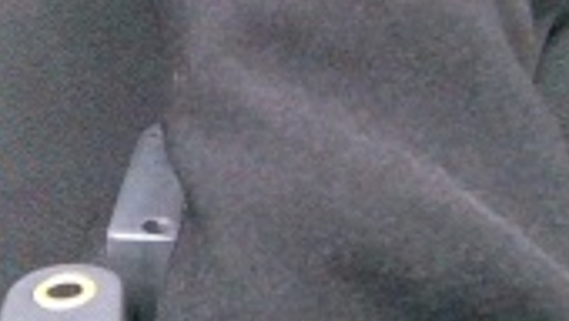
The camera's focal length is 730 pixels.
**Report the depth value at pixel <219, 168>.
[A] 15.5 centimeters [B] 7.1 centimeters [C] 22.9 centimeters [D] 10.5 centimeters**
B

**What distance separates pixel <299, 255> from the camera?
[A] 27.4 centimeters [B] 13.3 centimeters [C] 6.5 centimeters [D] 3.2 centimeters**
C

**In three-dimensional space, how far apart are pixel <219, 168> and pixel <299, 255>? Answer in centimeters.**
1.2 centimeters

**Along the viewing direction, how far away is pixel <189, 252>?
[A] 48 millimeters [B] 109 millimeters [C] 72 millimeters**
C

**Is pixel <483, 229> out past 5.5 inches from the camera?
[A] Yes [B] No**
B

